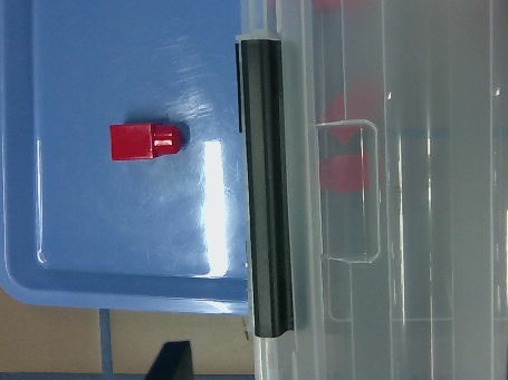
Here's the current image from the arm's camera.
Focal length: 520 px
Find the gripper displacement, left-right and up-down in the camera view, that aligns it with the lid seen at <114, 22>. Report lengths in centimetres. -> Left 18.8 cm / up 15.0 cm
What forward distance along the gripper's axis separates the fingertips from the lid seen at <114, 22>, in centimetres? -> Approx. 32.2 cm
